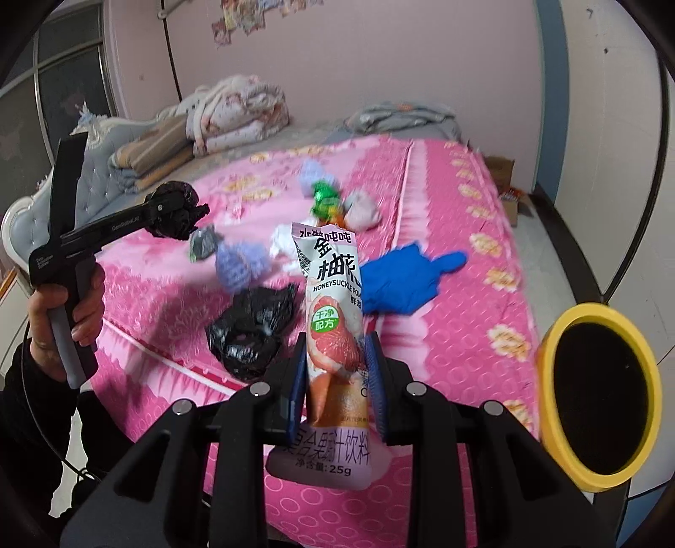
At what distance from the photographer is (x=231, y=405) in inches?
2.66

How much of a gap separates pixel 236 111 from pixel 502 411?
1.653 m

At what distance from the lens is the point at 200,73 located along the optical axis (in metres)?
1.540

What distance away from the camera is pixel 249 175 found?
696 mm

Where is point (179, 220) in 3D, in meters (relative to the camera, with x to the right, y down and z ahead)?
(-0.165, -0.055, 0.228)

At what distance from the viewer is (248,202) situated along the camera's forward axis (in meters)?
0.524

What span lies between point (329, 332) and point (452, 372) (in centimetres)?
14.3

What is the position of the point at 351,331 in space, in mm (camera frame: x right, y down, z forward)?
(5, 25, 109)

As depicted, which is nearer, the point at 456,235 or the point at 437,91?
the point at 456,235

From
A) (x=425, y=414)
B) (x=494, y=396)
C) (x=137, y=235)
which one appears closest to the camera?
(x=425, y=414)

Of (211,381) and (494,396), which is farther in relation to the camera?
(211,381)

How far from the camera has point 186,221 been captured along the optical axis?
24.3 centimetres

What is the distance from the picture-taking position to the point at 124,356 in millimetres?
241

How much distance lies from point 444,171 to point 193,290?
1.808ft

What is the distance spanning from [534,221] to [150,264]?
74.35 inches

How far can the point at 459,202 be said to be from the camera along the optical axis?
0.409 metres

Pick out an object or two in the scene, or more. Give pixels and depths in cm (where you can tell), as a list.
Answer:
- blue glove (405, 278): 25.4 cm
- yellow-rimmed bin (599, 396)
- pink drink sachet (333, 304): 11.4 cm

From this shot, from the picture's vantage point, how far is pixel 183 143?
1.402m
